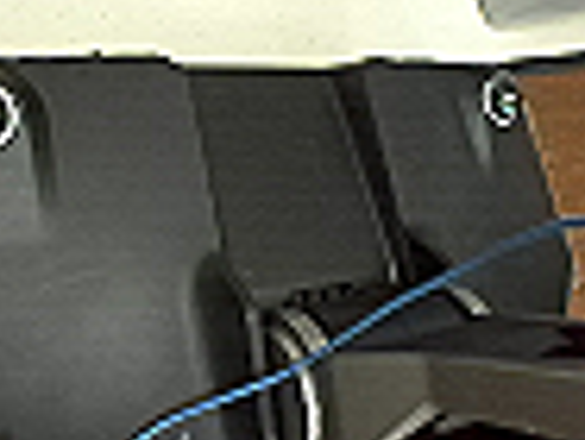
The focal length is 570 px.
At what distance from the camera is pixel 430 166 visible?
1.980ft

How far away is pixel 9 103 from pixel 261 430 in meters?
0.309

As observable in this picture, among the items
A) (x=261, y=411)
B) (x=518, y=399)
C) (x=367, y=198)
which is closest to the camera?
(x=518, y=399)

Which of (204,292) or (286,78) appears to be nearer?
(204,292)

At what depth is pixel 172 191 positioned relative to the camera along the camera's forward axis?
18.57 inches

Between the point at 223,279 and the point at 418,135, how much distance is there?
0.896 feet

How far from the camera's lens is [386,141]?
1.922 ft

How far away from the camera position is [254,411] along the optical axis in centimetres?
42.2

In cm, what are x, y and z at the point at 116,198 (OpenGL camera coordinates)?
(-14.2, 1.8, -45.3)

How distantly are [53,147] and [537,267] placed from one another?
513 millimetres

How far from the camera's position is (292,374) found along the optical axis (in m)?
0.390

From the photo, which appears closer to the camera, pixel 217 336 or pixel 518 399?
pixel 518 399

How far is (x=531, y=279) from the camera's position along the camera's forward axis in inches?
25.00

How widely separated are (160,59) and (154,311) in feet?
0.716

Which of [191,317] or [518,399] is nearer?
[518,399]

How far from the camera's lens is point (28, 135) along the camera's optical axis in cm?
43.4

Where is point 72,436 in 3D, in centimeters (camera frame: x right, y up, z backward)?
(-15.7, -15.5, -40.0)

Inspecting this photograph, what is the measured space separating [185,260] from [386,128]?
25.9 centimetres

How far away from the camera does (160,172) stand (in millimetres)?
472

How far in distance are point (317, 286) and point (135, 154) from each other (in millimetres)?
204

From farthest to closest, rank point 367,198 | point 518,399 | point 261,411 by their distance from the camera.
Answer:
point 367,198
point 261,411
point 518,399

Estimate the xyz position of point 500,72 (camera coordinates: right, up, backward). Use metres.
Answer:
(0.236, 0.169, -0.661)

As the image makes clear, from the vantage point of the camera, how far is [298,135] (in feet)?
1.928
